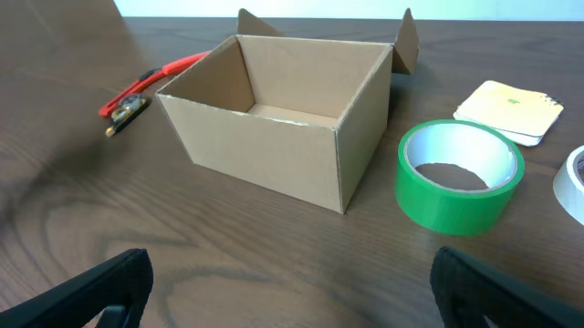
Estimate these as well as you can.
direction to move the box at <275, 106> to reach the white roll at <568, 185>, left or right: right
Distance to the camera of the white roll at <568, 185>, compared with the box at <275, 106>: closer.
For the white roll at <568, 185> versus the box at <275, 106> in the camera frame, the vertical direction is down.
